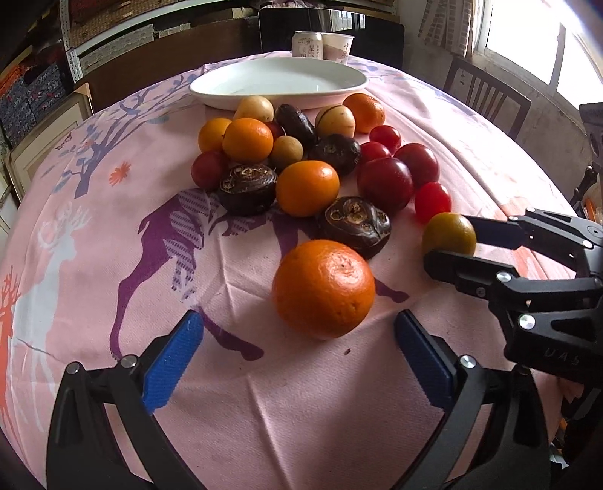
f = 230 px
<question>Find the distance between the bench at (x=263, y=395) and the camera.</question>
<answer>approx. 91 millimetres</answer>
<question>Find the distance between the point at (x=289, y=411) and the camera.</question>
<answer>approx. 87 millimetres</answer>
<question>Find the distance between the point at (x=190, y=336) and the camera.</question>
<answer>approx. 94 millimetres</answer>
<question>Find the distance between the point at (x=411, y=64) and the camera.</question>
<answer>approx. 1059 millimetres</answer>
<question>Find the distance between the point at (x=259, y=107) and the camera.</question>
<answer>approx. 177 millimetres</answer>
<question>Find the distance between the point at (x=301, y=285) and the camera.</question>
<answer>approx. 86 millimetres</answer>
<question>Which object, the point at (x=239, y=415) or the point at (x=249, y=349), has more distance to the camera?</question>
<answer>the point at (x=249, y=349)</answer>
